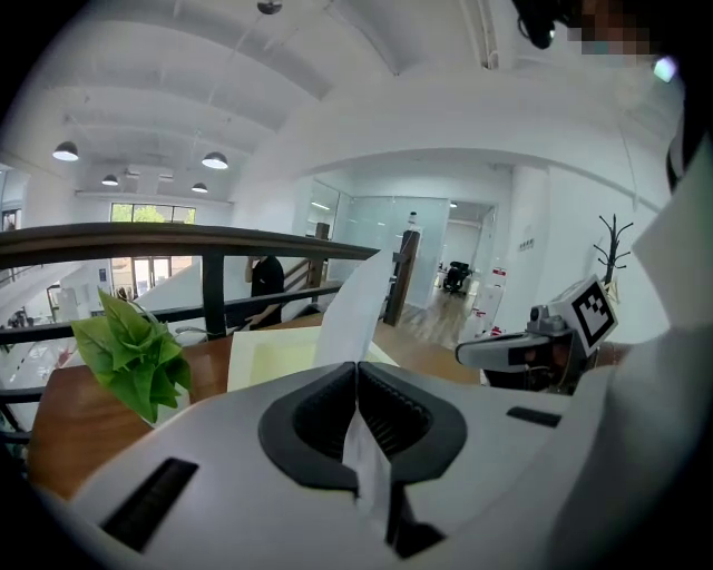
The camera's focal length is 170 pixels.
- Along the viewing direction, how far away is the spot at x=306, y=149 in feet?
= 8.0
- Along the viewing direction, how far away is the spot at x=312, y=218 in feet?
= 12.5
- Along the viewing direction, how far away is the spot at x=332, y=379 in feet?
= 0.3
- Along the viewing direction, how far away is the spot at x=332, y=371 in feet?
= 0.3
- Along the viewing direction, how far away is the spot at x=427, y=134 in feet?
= 4.5
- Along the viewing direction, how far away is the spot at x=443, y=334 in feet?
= 7.9
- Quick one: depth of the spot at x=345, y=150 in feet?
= 6.6
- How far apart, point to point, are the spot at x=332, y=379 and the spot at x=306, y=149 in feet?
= 11.3
